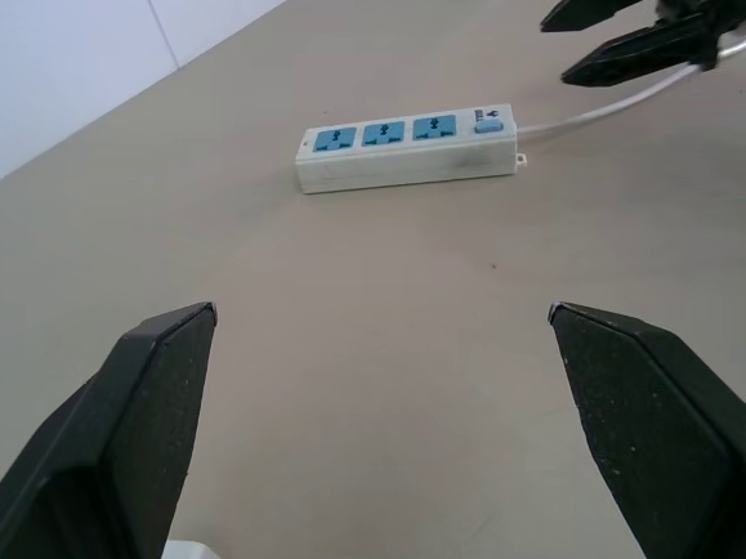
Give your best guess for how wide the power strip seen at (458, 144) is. 55 millimetres.
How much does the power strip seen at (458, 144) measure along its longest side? 169 millimetres.
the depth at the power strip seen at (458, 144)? 381 millimetres.
